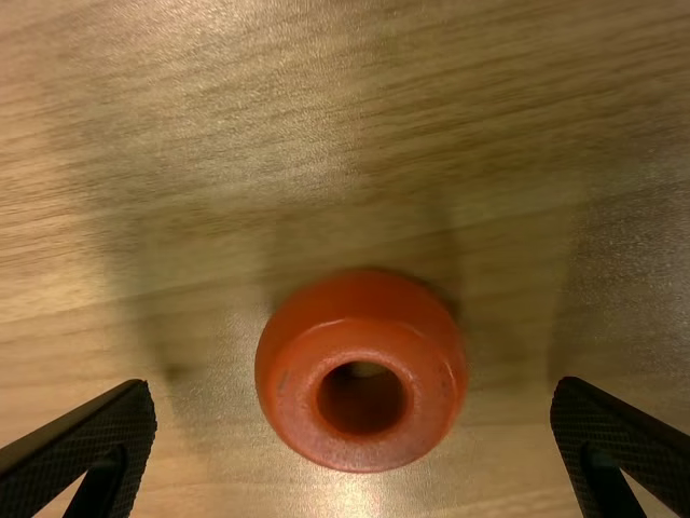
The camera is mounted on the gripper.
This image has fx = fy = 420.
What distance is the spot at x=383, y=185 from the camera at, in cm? Roughly 8.4 cm
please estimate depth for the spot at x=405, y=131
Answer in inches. Roughly 3.2 in
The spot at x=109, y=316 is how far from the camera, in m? Roughly 0.096 m
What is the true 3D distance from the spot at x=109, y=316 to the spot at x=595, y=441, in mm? Roughly 101 mm
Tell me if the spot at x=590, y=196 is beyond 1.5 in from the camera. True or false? True
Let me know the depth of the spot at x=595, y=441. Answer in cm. Roughly 6.8 cm
